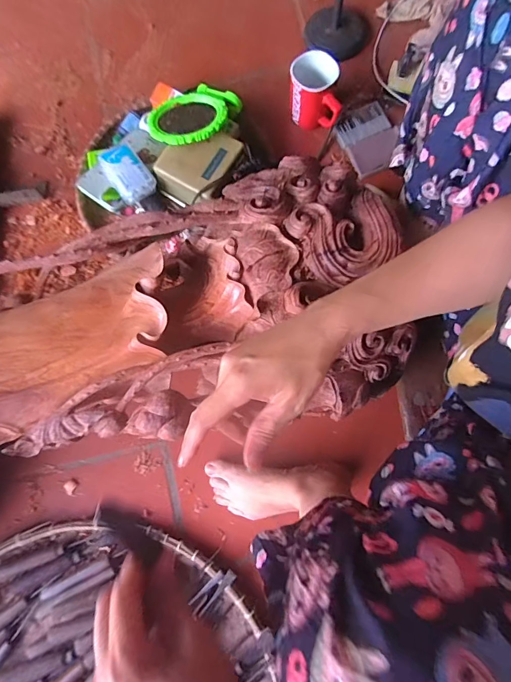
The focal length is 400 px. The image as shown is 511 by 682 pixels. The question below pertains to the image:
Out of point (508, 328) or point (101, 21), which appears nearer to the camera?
point (508, 328)

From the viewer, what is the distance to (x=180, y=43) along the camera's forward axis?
2.538 ft

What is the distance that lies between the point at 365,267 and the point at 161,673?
38.5 cm

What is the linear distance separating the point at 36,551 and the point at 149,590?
0.430 metres

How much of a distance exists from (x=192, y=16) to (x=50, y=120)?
337 millimetres

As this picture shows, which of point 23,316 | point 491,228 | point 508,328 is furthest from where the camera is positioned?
point 23,316

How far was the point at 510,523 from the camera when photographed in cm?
25.6

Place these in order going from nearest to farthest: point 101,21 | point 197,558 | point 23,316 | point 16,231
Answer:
point 23,316 < point 197,558 < point 16,231 < point 101,21

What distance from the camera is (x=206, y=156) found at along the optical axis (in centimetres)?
63.9

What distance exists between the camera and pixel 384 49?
76.7 centimetres

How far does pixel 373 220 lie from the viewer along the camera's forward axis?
0.456 meters

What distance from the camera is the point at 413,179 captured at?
47.5cm

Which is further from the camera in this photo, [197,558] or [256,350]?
[197,558]

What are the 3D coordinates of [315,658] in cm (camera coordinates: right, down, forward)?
(2.9, 15.1, 19.1)

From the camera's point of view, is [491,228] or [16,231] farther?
[16,231]

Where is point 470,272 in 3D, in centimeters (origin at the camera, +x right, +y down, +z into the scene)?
(16.8, -5.4, 31.5)

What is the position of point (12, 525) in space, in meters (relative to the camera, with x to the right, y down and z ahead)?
(-0.360, 0.273, 0.596)

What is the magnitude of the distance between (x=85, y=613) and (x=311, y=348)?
52.1 cm

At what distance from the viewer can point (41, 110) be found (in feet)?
2.437

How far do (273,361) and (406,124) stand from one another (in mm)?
363

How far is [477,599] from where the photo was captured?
190 millimetres

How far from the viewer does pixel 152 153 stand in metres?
0.691

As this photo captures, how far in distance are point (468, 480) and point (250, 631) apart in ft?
1.430
